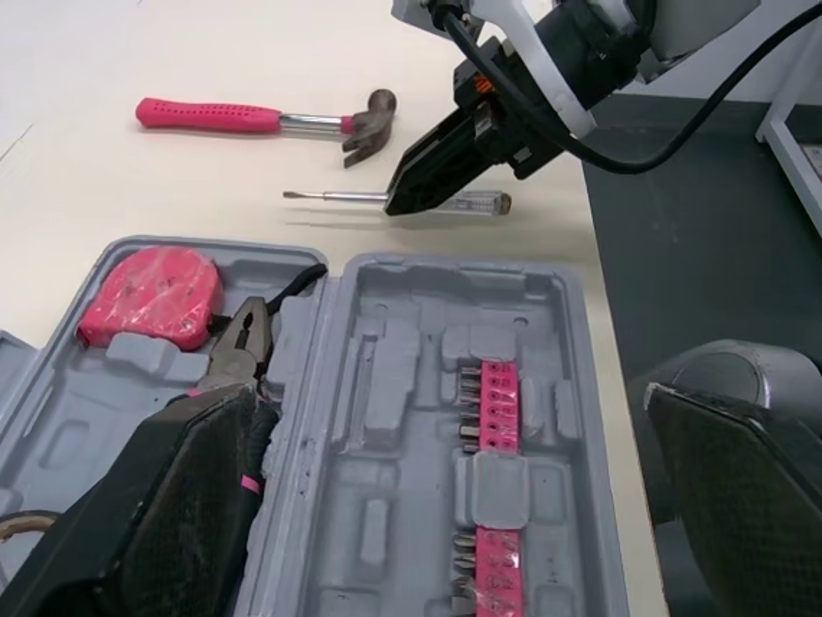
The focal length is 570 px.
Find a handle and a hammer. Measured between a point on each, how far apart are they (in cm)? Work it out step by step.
Handle: at (153, 111), depth ≈ 38.6 cm
Hammer: at (368, 129), depth ≈ 37.4 cm
Gap in the image plane ≈ 15.0 cm
Depth gap = 38.6 − 37.4 = 1.2 cm
Distance = √(gap in the image plane² + depth gap²) = √(15.0² + 1.2²) = 15.0 cm
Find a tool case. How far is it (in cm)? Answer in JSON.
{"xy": [375, 486], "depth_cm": 22.6}
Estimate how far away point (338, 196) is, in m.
0.339
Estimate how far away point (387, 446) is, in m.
0.236
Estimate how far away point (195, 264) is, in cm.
28.4
